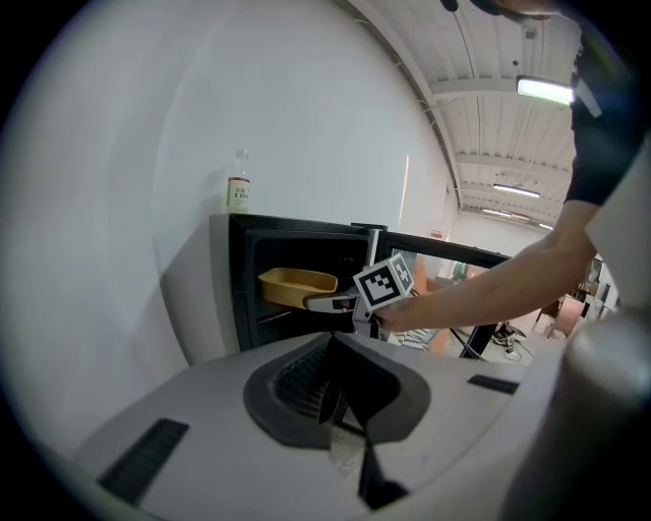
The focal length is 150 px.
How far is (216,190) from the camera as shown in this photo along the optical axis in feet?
1.345

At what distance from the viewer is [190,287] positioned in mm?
416

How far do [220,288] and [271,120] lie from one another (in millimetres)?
639

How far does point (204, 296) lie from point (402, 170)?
1624 mm

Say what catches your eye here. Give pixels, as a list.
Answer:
- high panelled ceiling (488, 122)

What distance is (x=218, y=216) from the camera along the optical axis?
39.0 cm

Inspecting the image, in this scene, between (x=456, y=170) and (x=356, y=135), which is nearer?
(x=356, y=135)

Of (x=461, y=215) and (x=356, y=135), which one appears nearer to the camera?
(x=356, y=135)

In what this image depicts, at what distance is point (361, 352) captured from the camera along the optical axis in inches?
2.89

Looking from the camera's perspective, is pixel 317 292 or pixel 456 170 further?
pixel 456 170

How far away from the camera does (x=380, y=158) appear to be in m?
0.944

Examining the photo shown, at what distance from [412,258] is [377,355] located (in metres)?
0.386

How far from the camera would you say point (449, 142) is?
179.9 centimetres

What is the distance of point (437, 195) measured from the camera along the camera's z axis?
7.394ft

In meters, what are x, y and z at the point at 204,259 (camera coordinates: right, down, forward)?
(-0.416, 0.004, 0.436)

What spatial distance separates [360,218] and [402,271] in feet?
2.528

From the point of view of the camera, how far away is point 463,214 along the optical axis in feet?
13.098

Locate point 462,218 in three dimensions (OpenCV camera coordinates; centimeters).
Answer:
(437.1, -133.2, 400.3)
